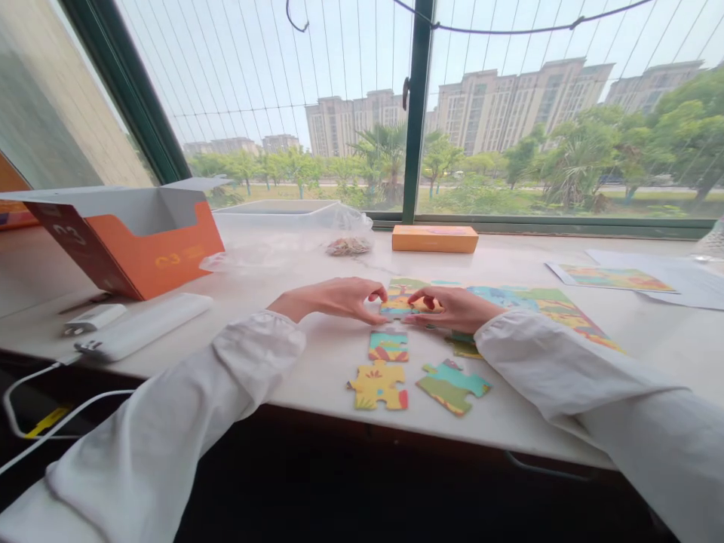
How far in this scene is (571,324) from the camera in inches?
13.39

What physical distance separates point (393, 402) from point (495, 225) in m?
0.798

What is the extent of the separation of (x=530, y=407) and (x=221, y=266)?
1.769ft

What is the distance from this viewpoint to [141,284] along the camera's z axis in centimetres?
44.7

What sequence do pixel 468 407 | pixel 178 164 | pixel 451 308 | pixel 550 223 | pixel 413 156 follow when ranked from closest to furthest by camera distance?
pixel 468 407
pixel 451 308
pixel 413 156
pixel 550 223
pixel 178 164

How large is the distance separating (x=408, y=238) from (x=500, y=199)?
5408mm

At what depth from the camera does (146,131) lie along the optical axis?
2.668ft

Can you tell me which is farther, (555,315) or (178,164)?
(178,164)

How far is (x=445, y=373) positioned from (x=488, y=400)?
1.93 inches

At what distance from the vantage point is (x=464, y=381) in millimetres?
260

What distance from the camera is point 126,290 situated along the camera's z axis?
45.7 centimetres

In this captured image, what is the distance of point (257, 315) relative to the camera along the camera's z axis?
27.8cm

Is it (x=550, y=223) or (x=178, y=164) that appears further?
(x=178, y=164)

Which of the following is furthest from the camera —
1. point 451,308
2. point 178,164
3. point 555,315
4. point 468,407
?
point 178,164

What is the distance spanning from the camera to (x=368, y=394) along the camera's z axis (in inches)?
9.91

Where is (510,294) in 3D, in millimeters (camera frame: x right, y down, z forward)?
(270, 55, 424)

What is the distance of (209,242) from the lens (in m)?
0.540

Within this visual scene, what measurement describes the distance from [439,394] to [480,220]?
76.5 centimetres

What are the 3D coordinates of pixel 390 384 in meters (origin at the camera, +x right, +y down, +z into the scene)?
(0.031, 0.162, 0.262)

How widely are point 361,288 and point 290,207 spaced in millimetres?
505

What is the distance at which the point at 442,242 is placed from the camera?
63.0cm

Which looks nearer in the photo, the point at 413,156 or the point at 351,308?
the point at 351,308

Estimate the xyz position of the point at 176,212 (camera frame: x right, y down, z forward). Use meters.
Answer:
(-0.410, -0.174, 0.541)
